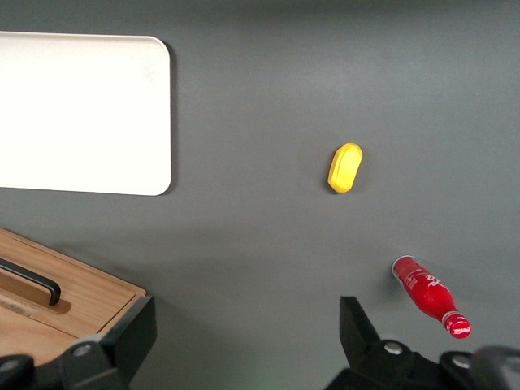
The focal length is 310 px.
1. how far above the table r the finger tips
405 millimetres
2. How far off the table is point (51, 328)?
165 millimetres
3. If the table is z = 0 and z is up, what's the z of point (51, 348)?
191 millimetres
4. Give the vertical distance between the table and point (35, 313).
154 millimetres
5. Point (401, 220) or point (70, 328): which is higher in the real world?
Point (70, 328)
